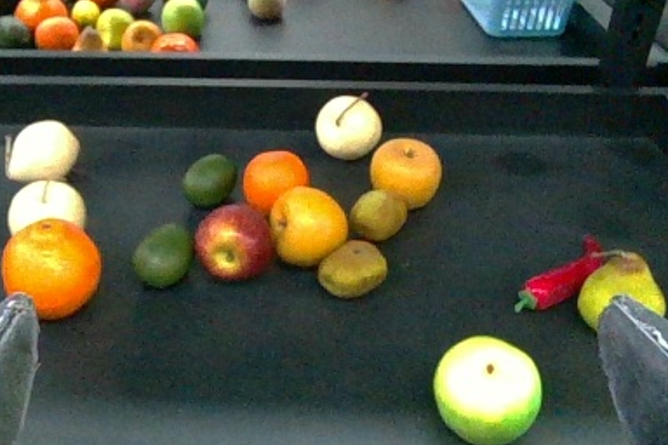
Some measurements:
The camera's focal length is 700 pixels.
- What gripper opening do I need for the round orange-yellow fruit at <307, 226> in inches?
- approx. 3.2 inches
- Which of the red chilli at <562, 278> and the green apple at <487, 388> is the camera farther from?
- the red chilli
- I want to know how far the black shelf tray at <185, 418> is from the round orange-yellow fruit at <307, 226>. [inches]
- approx. 9.1 inches
